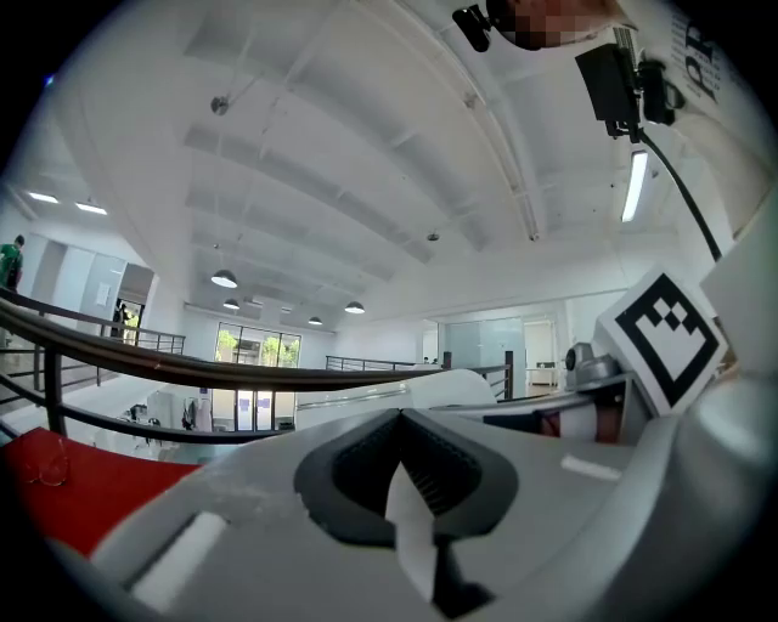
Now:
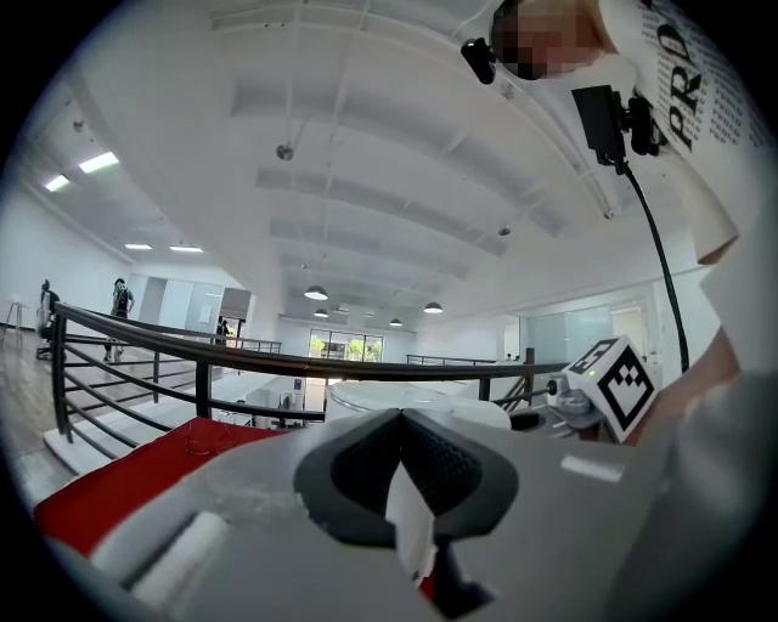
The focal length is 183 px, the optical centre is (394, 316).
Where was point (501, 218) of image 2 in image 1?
[431, 223]
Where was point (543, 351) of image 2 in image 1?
[459, 355]
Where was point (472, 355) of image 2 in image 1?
[392, 357]
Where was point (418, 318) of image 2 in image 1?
[339, 318]
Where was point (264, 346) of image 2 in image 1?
[165, 340]
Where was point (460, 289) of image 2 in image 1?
[384, 291]
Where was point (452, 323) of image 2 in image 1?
[374, 325]
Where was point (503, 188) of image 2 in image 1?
[440, 196]
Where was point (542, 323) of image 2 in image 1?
[459, 330]
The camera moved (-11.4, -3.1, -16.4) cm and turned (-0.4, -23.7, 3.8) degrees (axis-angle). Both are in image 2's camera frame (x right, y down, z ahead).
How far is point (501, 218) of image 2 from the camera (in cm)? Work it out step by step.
Match in image 1: (431, 223)
Lens distortion: too large to triangulate
Estimated depth ≈ 294.6 cm
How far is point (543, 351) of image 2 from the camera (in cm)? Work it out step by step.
Match in image 1: (459, 355)
Lens distortion: too large to triangulate
Estimated depth ≈ 424.6 cm
